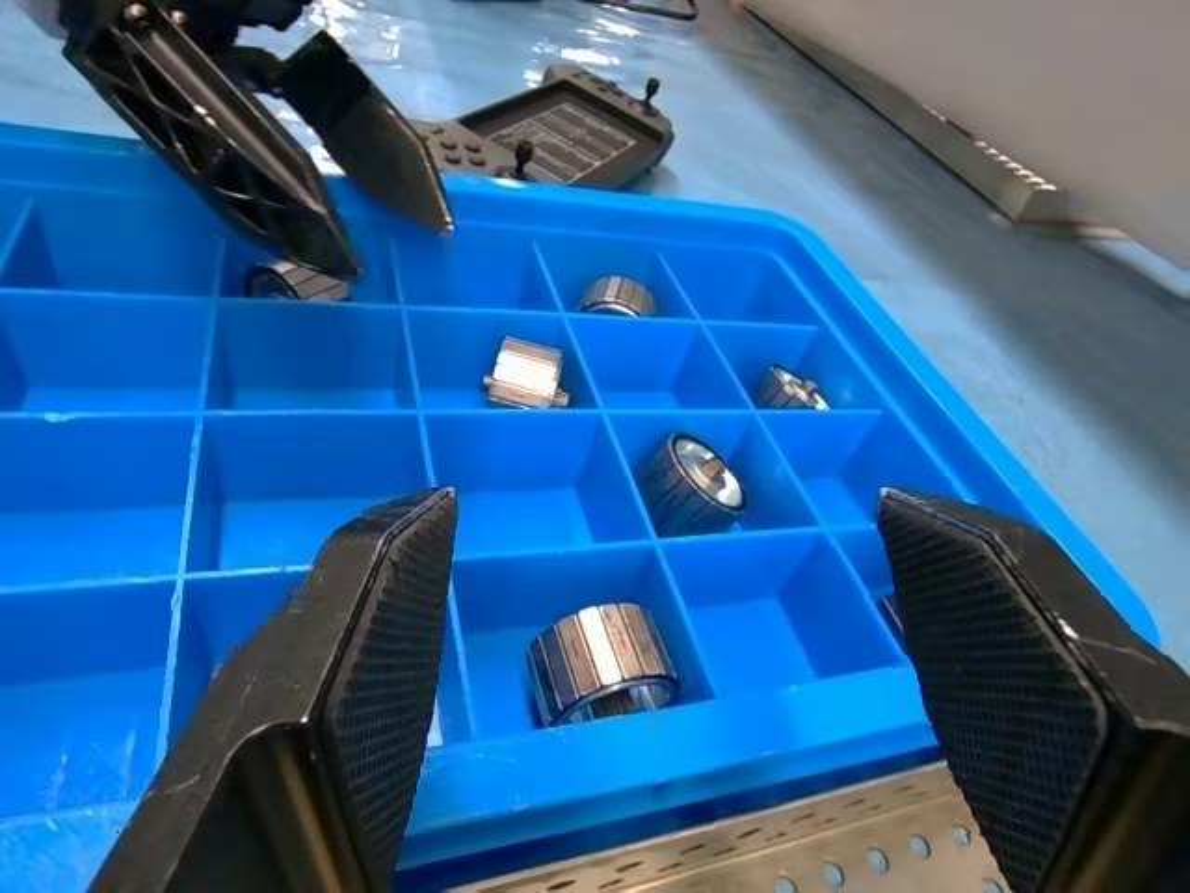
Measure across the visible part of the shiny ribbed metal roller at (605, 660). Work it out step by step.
Real size: about 3.1 cm
Edges: (532, 674), (664, 650)
Apparent size = sqrt((664 - 532)^2 + (674 - 650)^2) = 134 px
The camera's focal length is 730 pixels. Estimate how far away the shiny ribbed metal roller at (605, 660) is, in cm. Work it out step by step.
Depth = focal length * real size / apparent size = 730 * 3.1 / 134 = 16.9 cm
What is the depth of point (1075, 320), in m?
0.47
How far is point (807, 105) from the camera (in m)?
0.69
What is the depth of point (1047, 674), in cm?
6.6
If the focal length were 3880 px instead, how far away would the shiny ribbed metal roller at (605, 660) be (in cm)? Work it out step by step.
Depth = focal length * real size / apparent size = 3880 * 3.1 / 134 = 89.8 cm
